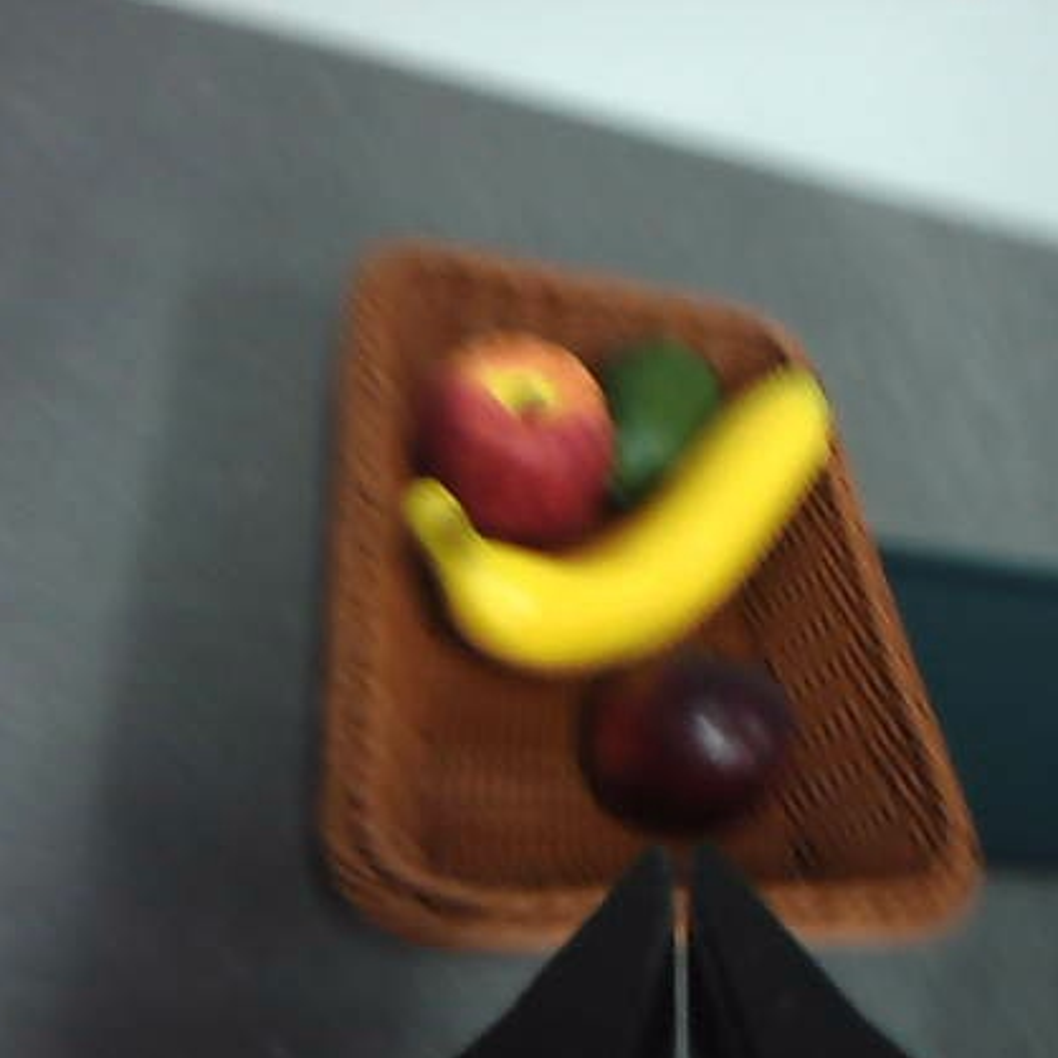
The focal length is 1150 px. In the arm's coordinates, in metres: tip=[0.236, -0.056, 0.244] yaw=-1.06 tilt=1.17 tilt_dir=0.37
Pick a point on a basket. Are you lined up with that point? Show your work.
Basket: pixel (383, 755)
Spot straight below the gripper: below the image
Offset right in the image ≈ -0.033 m
Offset up in the image ≈ 0.126 m
Image right, in the arm's axes = (cos(yaw), sin(yaw)) = (cos(-1.06), sin(-1.06)) = (0.489, -0.872)
Image up, in the arm's axes = (-sin(yaw), cos(yaw)) = (0.872, 0.489)
Move = offset right × image right + offset up × image up = -0.033 × (0.489, -0.872) + 0.126 × (0.872, 0.489) = (0.094, 0.090) m
Goal = tip + move = (0.236, -0.056) + (0.094, 0.090) = (0.330, 0.034) m
Distance to move = √(0.094² + 0.090²) = 0.130 m
Lined up (within 0.02 m)? 0.130 ≥ 0.02, so no
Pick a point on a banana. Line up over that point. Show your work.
Banana: pixel (626, 565)
Spot straight below the gripper: below the image
Offset right in the image ≈ 0.032 m
Offset up in the image ≈ 0.223 m
Image right, in the arm's axes = (cos(yaw), sin(yaw)) = (cos(-1.06), sin(-1.06)) = (0.489, -0.872)
Image up, in the arm's axes = (-sin(yaw), cos(yaw)) = (0.872, 0.489)
Move = offset right × image right + offset up × image up = 0.032 × (0.489, -0.872) + 0.223 × (0.872, 0.489) = (0.210, 0.081) m
Goal = tip + move = (0.236, -0.056) + (0.210, 0.081) = (0.446, 0.025) m
Distance to move = √(0.210² + 0.081²) = 0.225 m
Lined up already (within 0.02 m)? 0.225 ≥ 0.02, so no
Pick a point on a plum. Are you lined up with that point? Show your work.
Plum: pixel (689, 740)
Spot straight below the gripper: below the image
Offset right in the image ≈ 0.052 m
Offset up in the image ≈ 0.145 m
Image right, in the arm's axes = (cos(yaw), sin(yaw)) = (cos(-1.06), sin(-1.06)) = (0.489, -0.872)
Image up, in the arm's axes = (-sin(yaw), cos(yaw)) = (0.872, 0.489)
Move = offset right × image right + offset up × image up = 0.052 × (0.489, -0.872) + 0.145 × (0.872, 0.489) = (0.152, 0.026) m
Goal = tip + move = (0.236, -0.056) + (0.152, 0.026) = (0.388, -0.030) m
Distance to move = √(0.152² + 0.026²) = 0.154 m
Lined up (within 0.02 m)? 0.154 ≥ 0.02, so no
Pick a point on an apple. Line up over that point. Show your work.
Apple: pixel (515, 439)
Spot straight below the gripper: below the image
Offset right in the image ≈ -0.015 m
Offset up in the image ≈ 0.246 m
Image right, in the arm's axes = (cos(yaw), sin(yaw)) = (cos(-1.06), sin(-1.06)) = (0.489, -0.872)
Image up, in the arm's axes = (-sin(yaw), cos(yaw)) = (0.872, 0.489)
Move = offset right × image right + offset up × image up = -0.015 × (0.489, -0.872) + 0.246 × (0.872, 0.489) = (0.207, 0.133) m
Goal = tip + move = (0.236, -0.056) + (0.207, 0.133) = (0.443, 0.077) m
Distance to move = √(0.207² + 0.133²) = 0.246 m
Lined up already (within 0.02 m)? 0.246 ≥ 0.02, so no
